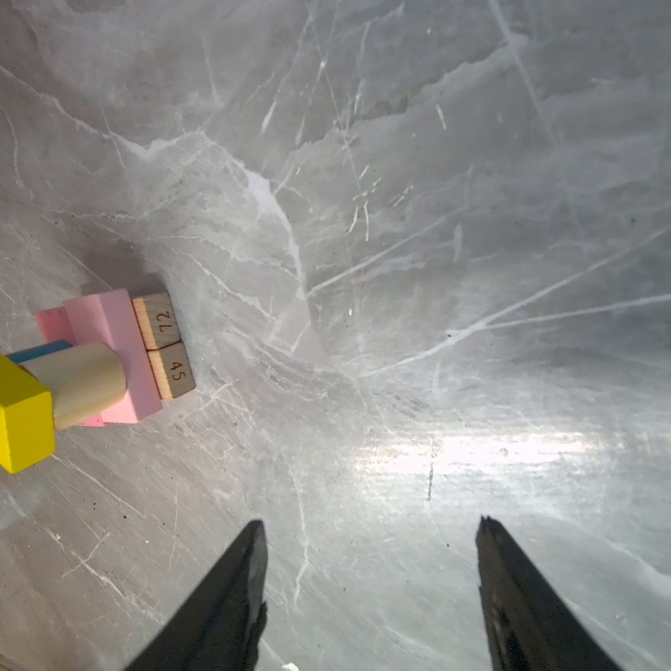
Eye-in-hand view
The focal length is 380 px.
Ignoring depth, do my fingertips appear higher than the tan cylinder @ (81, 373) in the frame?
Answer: no
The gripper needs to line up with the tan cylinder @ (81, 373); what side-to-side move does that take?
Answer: 0.12 meters left
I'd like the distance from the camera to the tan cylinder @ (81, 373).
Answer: 0.16 meters
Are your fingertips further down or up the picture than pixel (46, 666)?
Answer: up
